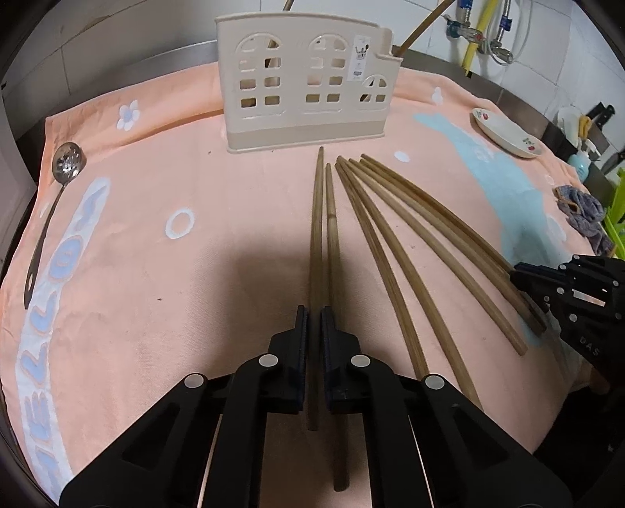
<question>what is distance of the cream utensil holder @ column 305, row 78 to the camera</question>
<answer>From the viewpoint of this photo, the cream utensil holder @ column 305, row 78 is 0.18m away.</answer>
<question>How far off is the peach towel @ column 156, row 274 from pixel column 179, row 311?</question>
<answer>The distance of pixel column 179, row 311 from the peach towel @ column 156, row 274 is about 0.04m.</answer>
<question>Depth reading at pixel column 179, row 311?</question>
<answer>From the viewpoint of this photo, pixel column 179, row 311 is 0.12m away.</answer>
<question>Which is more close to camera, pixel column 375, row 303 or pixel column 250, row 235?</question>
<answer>Pixel column 375, row 303 and pixel column 250, row 235 differ in depth, and the closer of them is pixel column 375, row 303.</answer>
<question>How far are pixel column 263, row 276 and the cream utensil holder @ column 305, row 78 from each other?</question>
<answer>Between pixel column 263, row 276 and the cream utensil holder @ column 305, row 78, the distance is 0.18m.</answer>
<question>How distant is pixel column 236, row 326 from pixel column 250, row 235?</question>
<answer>Pixel column 236, row 326 lies at a distance from pixel column 250, row 235 of about 0.06m.</answer>
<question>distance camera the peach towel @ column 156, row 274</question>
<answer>As far as I can tell, the peach towel @ column 156, row 274 is 0.14m from the camera.</answer>
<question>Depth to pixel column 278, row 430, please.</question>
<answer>The z-distance from the camera to pixel column 278, row 430 is 0.09m.</answer>
